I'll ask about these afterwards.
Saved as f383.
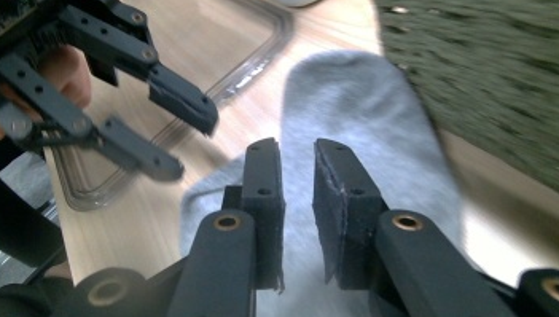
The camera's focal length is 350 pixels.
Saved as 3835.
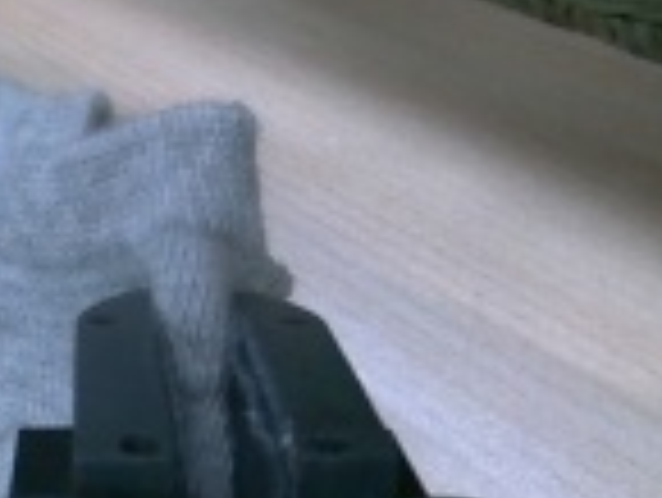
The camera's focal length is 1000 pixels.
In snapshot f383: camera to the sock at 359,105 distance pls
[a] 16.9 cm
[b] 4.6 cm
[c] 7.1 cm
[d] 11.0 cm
a
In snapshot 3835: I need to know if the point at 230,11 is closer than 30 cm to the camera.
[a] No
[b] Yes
b
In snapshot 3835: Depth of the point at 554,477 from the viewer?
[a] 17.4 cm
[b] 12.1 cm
b
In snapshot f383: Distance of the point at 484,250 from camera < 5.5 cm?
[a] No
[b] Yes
a
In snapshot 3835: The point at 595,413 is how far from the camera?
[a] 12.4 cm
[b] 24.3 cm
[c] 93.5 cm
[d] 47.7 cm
a
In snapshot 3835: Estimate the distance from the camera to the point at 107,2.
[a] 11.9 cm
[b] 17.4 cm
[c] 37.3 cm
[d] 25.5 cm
b
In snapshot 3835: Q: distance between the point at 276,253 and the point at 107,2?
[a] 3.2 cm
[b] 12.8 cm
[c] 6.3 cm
c
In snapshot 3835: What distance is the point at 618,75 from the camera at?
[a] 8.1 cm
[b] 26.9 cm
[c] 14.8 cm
c
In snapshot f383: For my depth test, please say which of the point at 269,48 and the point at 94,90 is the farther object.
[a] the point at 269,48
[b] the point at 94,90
b
